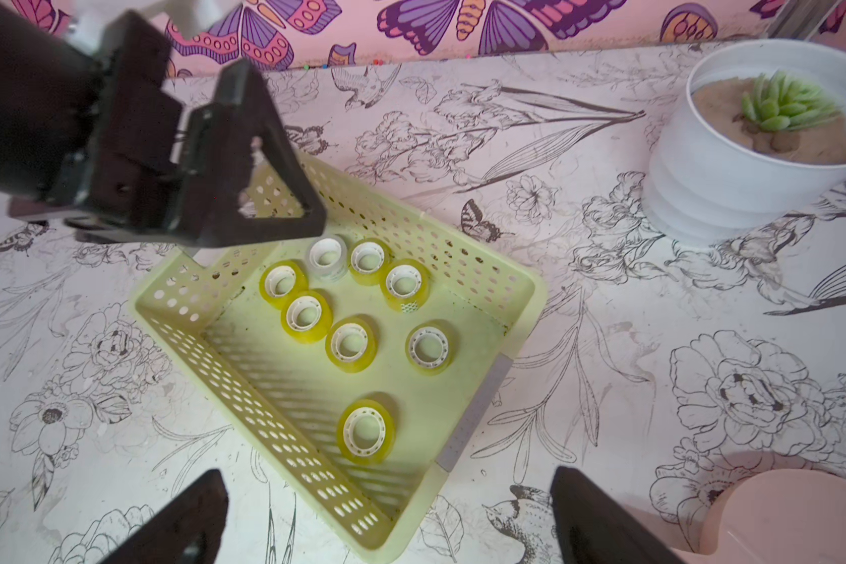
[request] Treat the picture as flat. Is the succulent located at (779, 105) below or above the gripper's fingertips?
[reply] above
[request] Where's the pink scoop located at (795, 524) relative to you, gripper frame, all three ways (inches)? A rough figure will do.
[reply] 11 right, 6 down, 3 forward
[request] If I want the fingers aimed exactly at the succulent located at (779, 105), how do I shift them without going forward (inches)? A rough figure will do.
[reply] 11 right, 4 up
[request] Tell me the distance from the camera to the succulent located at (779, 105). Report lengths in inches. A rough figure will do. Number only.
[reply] 10
